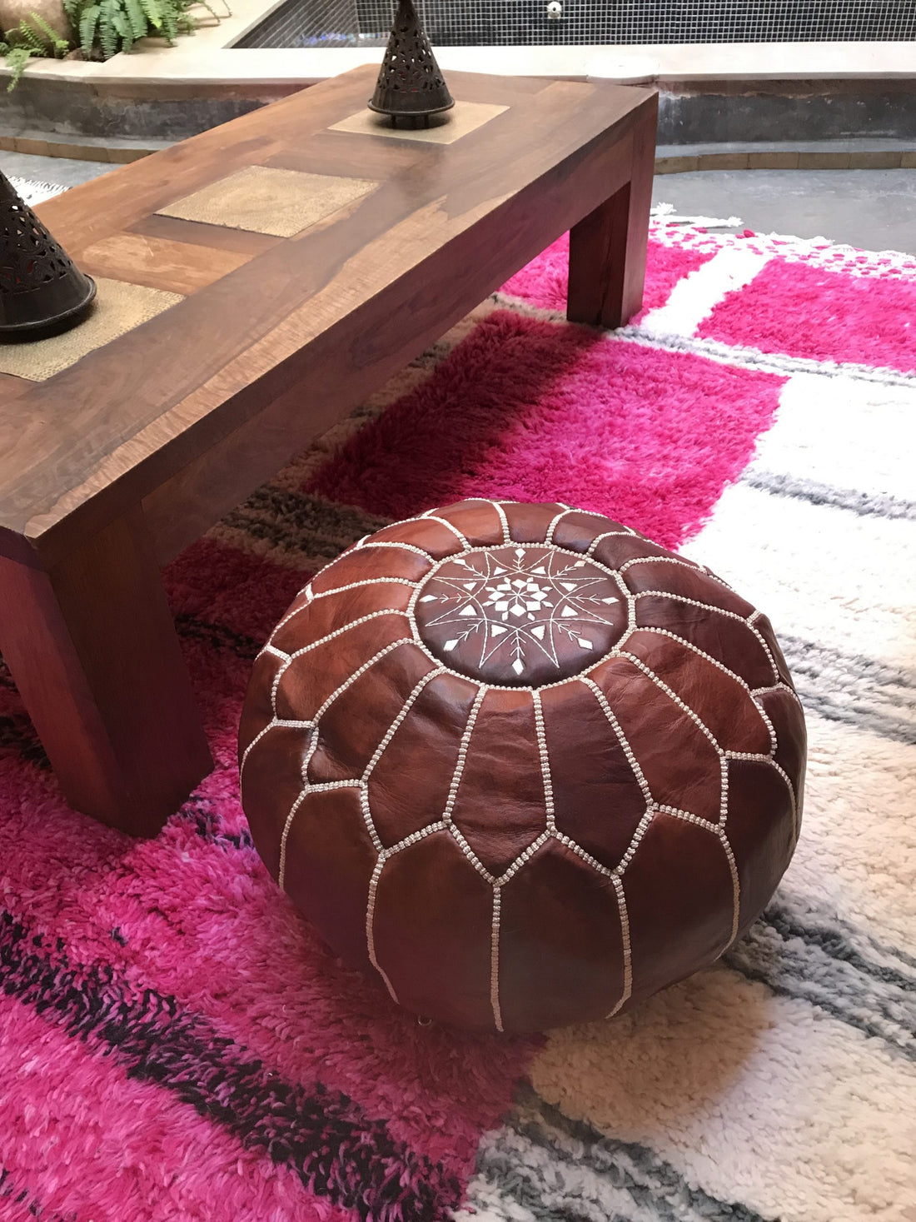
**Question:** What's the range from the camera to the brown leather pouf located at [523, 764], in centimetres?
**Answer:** The depth is 125cm.

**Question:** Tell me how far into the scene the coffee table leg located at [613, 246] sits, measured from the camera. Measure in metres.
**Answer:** About 2.23m.

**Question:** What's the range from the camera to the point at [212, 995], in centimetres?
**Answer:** The depth is 142cm.

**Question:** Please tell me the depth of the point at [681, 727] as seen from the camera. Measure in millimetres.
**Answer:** The depth is 1273mm.

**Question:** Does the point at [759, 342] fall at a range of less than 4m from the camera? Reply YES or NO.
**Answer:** YES

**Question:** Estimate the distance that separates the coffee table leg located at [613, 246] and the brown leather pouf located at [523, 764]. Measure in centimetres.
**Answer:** 124cm

